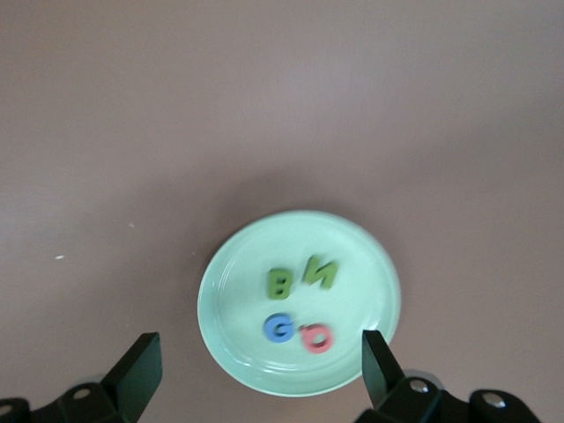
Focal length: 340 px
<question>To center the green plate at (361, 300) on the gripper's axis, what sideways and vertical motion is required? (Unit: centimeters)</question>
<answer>Aligning the claw with the green plate at (361, 300) in the gripper frame takes 9.4 cm to the right and 5.3 cm down.</answer>
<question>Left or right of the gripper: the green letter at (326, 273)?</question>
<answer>Right, that's it.</answer>
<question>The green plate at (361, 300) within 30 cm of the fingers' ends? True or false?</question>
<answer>True.</answer>
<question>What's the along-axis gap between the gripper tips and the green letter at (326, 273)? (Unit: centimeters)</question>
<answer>Looks like 18.1 cm.</answer>
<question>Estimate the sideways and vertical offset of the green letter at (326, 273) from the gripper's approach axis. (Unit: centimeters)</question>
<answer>Move 5.6 cm to the right and 2.3 cm down.</answer>
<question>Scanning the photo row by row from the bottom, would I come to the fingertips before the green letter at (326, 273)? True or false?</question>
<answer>True.</answer>
